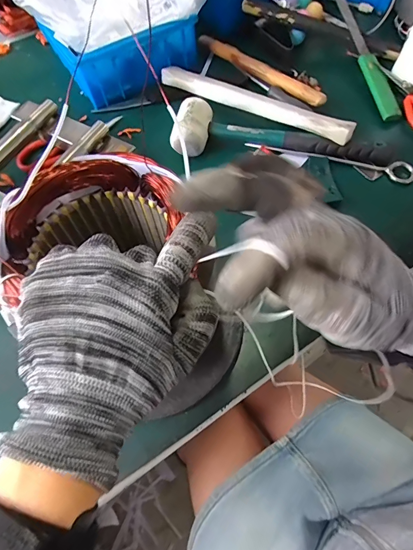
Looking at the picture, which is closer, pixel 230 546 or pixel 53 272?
pixel 53 272

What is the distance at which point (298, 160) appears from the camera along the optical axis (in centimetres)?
47.1

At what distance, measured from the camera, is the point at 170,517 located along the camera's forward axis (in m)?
0.90

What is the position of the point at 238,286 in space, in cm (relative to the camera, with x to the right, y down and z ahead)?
(1.3, 0.4, 14.2)

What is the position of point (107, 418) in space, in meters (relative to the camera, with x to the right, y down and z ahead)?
(-0.049, 0.070, 0.175)

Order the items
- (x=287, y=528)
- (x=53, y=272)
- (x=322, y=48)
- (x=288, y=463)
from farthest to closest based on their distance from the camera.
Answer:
(x=322, y=48) > (x=288, y=463) > (x=287, y=528) > (x=53, y=272)

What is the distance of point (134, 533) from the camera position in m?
0.88

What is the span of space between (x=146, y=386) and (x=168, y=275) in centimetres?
5.8

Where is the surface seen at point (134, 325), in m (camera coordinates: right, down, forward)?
(-0.036, 0.025, 0.177)

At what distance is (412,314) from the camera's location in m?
0.18

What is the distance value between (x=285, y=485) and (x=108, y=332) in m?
0.37

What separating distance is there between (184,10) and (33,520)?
22.54 inches

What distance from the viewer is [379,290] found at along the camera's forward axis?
0.17 metres

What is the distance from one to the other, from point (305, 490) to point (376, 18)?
2.432 ft

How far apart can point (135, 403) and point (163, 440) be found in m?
0.18

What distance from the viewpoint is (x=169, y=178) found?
0.24 meters

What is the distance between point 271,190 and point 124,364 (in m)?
0.11

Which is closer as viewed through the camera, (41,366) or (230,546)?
(41,366)

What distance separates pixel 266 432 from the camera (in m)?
0.56

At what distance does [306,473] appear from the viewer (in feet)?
1.43

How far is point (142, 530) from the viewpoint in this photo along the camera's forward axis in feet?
2.91

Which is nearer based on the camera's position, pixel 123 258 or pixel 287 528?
pixel 123 258

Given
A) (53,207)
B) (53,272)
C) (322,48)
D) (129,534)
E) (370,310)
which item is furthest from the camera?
(129,534)
